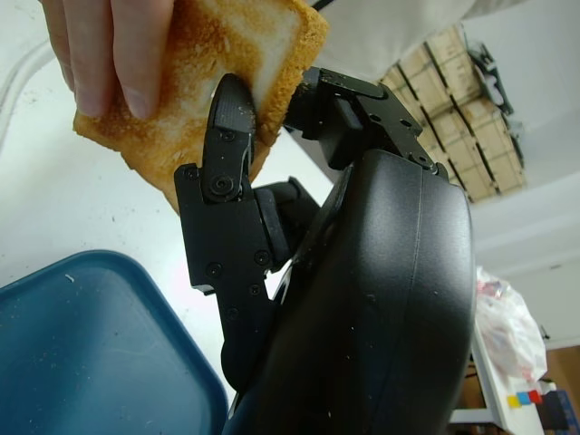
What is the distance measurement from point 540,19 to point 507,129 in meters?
1.048

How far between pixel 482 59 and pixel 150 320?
3.766 meters

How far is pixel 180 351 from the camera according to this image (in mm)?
209

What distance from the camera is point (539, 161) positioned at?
3.023 m

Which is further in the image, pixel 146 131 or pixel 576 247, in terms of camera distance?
pixel 576 247

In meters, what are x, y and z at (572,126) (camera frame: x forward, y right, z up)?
(2.785, 3.066, 0.927)

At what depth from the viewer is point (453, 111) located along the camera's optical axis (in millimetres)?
3071

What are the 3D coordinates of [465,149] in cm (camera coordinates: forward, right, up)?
(314.2, 211.3, 75.1)

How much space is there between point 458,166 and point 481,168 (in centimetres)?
23.6

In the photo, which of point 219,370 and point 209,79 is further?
point 219,370

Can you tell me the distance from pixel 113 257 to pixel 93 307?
0.112ft

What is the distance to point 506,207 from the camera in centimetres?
329.0

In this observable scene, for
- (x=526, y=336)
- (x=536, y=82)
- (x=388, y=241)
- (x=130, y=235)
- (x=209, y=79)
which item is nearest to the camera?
(x=388, y=241)

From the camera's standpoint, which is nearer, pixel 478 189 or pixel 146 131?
pixel 146 131

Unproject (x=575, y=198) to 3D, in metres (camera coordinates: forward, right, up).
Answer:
(2.921, 3.240, 0.168)

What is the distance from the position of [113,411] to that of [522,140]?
412.9 centimetres

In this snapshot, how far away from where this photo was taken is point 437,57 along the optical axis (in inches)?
116.85

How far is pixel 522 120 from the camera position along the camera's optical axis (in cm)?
292.7

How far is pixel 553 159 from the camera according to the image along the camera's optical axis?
2958mm

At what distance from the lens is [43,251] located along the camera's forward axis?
17.2cm

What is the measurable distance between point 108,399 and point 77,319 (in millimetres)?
52

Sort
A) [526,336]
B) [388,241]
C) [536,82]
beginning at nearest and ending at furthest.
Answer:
1. [388,241]
2. [526,336]
3. [536,82]

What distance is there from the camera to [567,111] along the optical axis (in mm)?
2699
